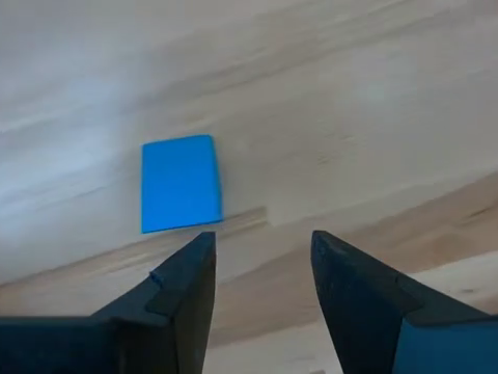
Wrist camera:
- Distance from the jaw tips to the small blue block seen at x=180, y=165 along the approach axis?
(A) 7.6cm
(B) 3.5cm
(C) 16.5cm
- (B) 3.5cm
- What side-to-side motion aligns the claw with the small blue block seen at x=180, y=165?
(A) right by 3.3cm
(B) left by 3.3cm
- (B) left by 3.3cm
